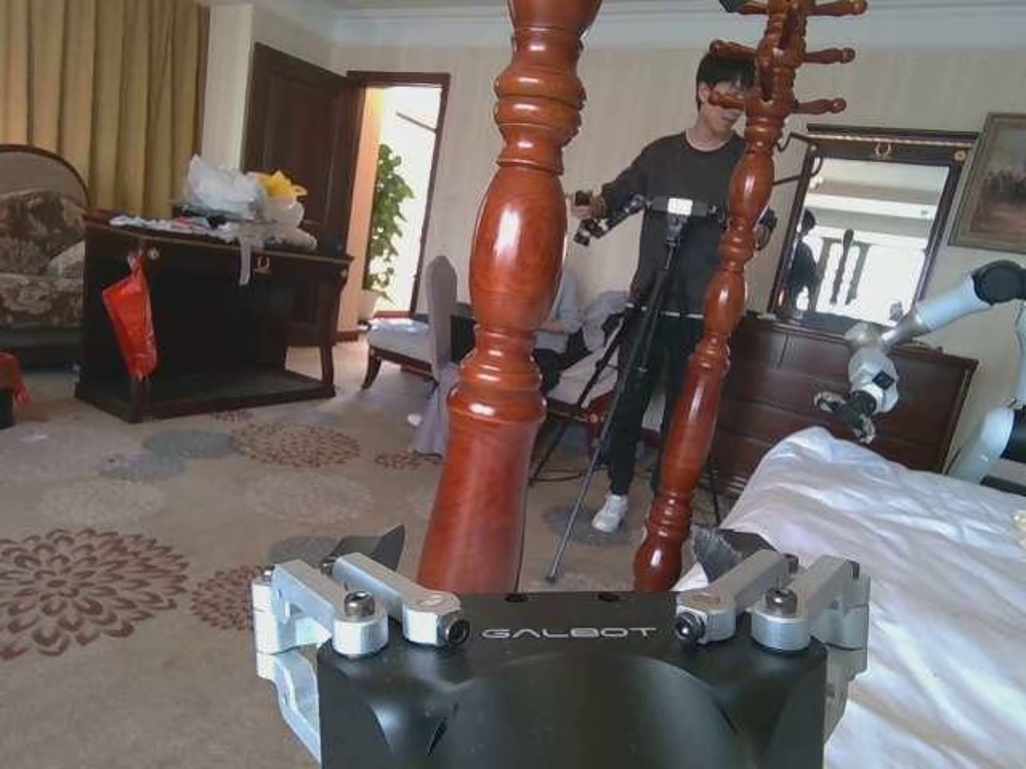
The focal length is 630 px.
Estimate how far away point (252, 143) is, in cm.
423.5
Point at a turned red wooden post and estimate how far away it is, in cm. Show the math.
Position in the image: (497, 407)
Endpoints: (470, 287), (552, 300)
Apparent size = √((552 - 470)² + (300 - 287)²) = 83 px
Real size ≈ 6.9 cm
Distance from the camera = focal length × real size / apparent size = 630 × 6.9 / 83 = 52.4 cm
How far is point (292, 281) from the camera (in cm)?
323.6
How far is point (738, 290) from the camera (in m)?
1.279
